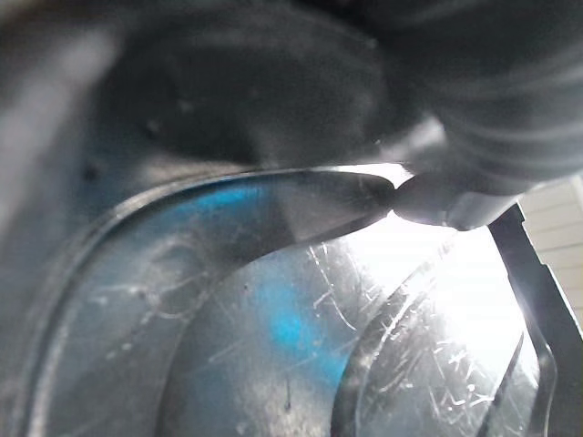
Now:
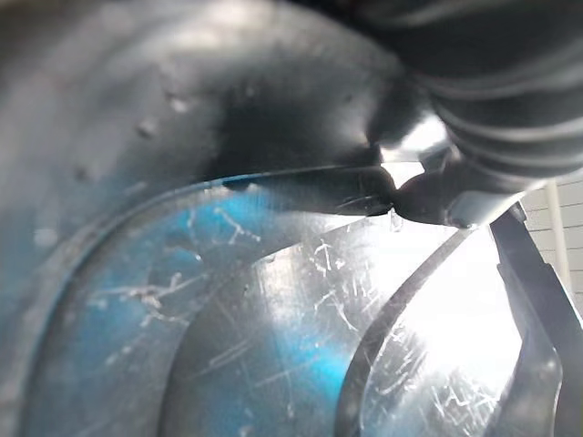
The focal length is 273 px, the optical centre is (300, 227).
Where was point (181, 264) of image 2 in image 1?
moved
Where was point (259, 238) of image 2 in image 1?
moved
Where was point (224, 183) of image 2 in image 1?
moved
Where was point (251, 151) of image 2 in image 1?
on the gripper
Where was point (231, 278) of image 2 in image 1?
moved
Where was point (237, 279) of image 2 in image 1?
moved
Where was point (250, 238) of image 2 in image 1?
moved
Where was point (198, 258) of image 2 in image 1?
moved
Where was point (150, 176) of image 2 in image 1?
moved
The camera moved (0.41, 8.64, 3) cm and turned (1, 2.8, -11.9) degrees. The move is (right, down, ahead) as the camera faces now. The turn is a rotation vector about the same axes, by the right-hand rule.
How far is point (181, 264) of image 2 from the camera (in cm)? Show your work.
Match in image 1: it moved, so can't triangulate
Depth by eye ≈ 6.9 cm
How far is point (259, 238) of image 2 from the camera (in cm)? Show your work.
Match in image 1: it moved, so can't triangulate
Depth by eye ≈ 8.2 cm
